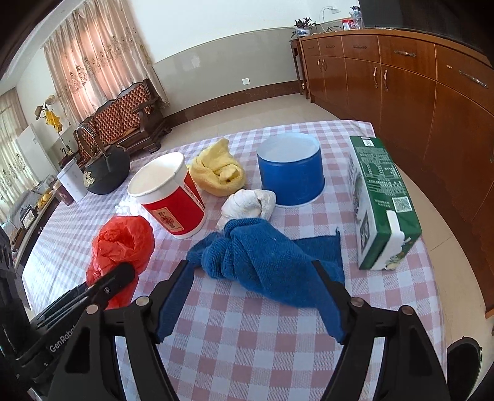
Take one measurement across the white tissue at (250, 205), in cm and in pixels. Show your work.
True size ≈ 5.4 cm
Edges: (221, 212), (275, 200)
Size in the image = √((275 − 221)² + (212 − 200)²) = 55 px
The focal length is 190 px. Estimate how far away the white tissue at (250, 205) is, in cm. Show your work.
Depth = focal length × true size / size in the image = 190 × 5.4 / 55 = 18.7 cm
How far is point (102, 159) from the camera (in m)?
0.33
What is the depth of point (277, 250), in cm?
12.6
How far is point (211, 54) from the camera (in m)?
1.67
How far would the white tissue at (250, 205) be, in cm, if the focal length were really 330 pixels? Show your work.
Depth = focal length × true size / size in the image = 330 × 5.4 / 55 = 32.4 cm
